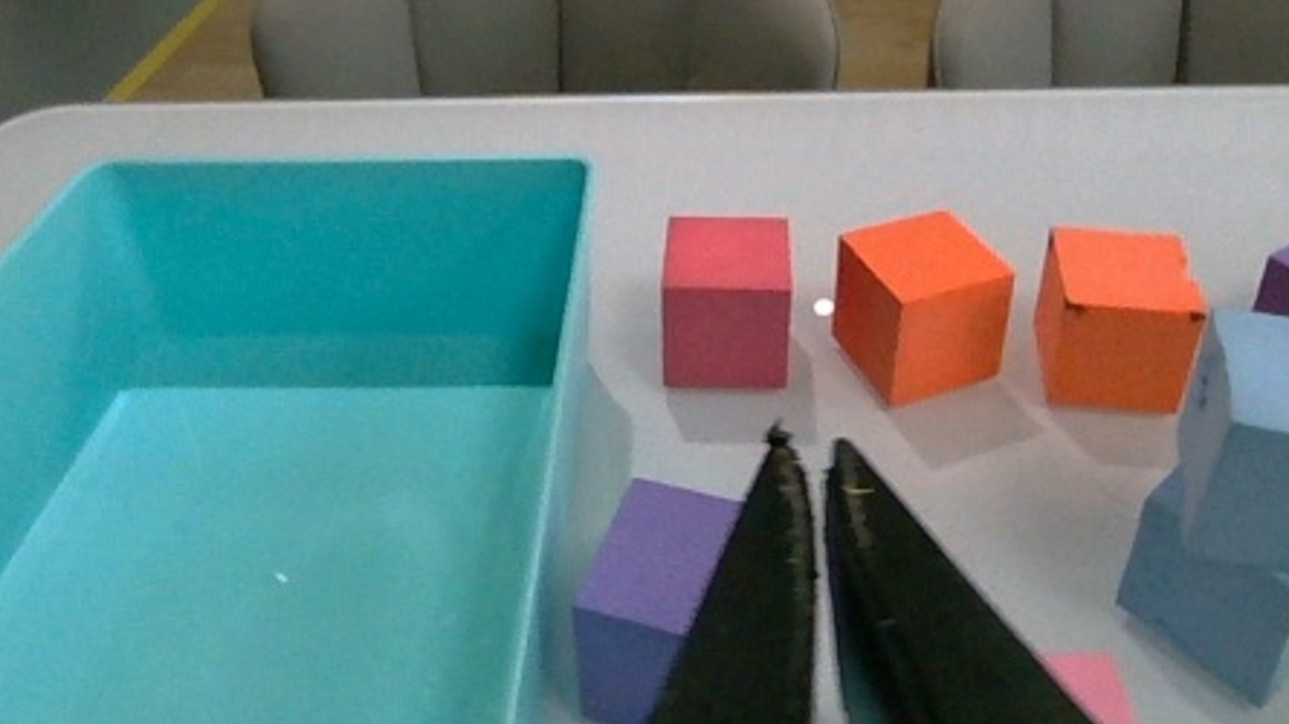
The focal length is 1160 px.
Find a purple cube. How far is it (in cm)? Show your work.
Position in the image: (656, 566)
Edges: (588, 714), (684, 491)
Apparent size = √((684 - 588)² + (714 - 491)²) = 243 px
Actual size ≈ 8.0 cm
Distance = focal length · actual size / apparent size = 1160 · 8.0 / 243 = 38.2 cm
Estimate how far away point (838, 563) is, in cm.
8.5
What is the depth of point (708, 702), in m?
0.069
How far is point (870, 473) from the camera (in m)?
0.094
